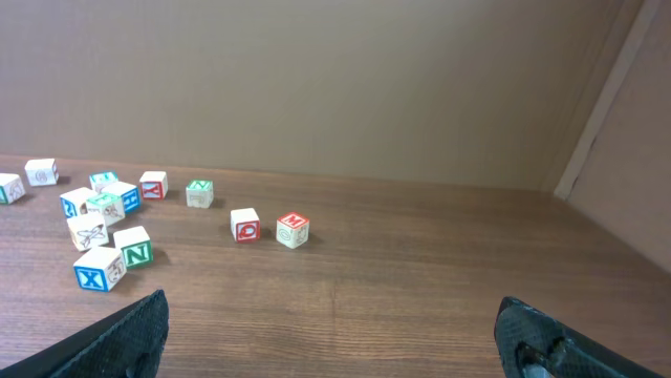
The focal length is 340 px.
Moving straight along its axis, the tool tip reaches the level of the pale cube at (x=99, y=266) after 186 millimetres.
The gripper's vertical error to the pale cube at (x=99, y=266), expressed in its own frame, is 129 millimetres down.
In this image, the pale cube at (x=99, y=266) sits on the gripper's left.
